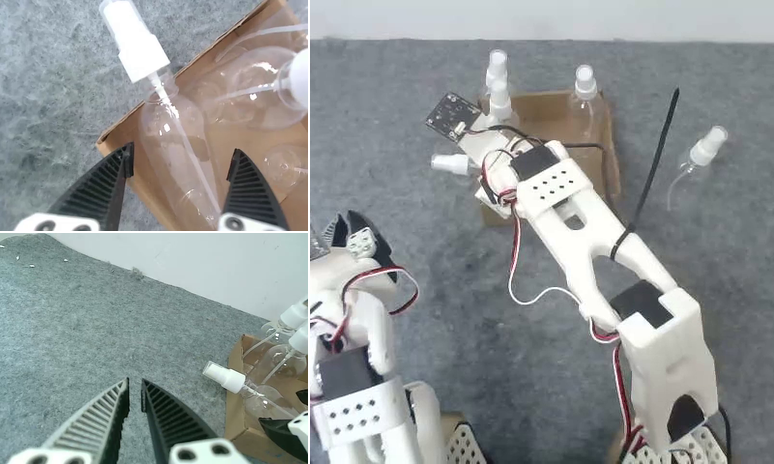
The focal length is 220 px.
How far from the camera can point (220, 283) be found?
21.06 inches

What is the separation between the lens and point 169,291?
0.510 m

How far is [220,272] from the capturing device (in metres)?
0.516

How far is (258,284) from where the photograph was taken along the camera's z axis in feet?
1.672

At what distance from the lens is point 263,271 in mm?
486

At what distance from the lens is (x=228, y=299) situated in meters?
0.555

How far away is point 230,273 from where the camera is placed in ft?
1.675

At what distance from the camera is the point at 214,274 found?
0.522m

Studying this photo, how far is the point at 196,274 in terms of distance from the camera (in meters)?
0.535
